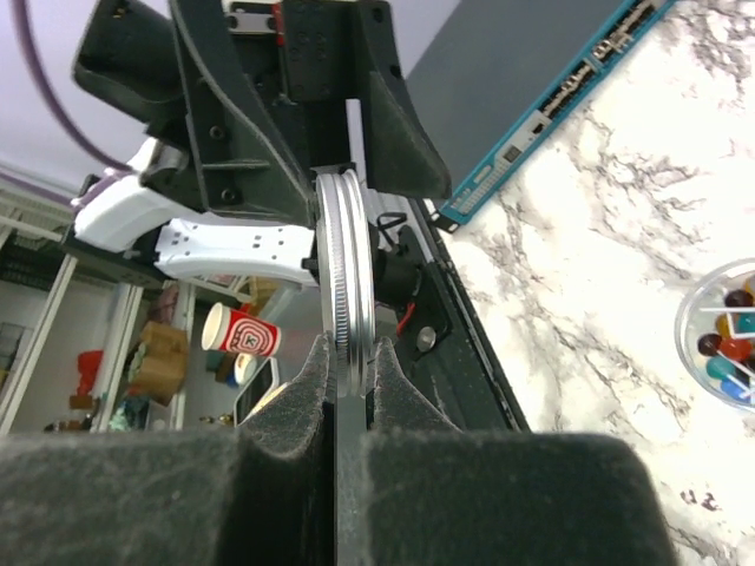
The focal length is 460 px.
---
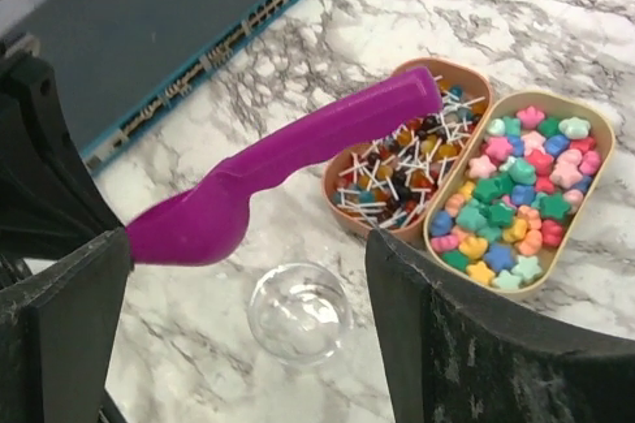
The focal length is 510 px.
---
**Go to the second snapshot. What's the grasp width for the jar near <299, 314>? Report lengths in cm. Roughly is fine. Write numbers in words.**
nine centimetres

